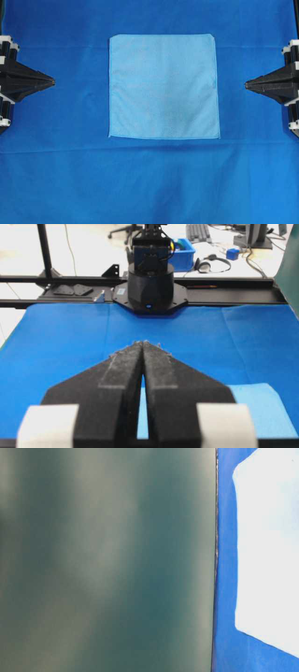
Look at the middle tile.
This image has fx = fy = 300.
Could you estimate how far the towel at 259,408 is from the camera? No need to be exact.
0.44 metres

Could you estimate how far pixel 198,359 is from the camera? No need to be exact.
0.53 metres

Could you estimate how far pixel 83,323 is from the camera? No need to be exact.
0.64 metres

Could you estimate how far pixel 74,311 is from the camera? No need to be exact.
0.68 metres

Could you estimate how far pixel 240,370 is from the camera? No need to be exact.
0.51 metres

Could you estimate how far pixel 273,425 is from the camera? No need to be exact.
0.41 metres

